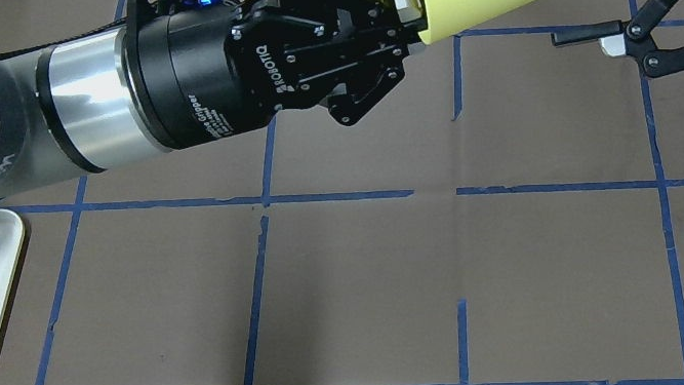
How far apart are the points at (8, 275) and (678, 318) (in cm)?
79.3
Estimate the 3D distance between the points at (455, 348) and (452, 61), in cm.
38.7
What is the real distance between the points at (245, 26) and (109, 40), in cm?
7.8
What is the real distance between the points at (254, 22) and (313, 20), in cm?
3.1
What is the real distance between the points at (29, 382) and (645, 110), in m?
0.80
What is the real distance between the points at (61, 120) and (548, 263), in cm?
57.0
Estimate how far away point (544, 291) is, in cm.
82.8
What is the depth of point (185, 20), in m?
0.39
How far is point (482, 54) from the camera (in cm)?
96.4
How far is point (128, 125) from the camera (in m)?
0.39
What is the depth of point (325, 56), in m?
0.41
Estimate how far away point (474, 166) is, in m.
0.90
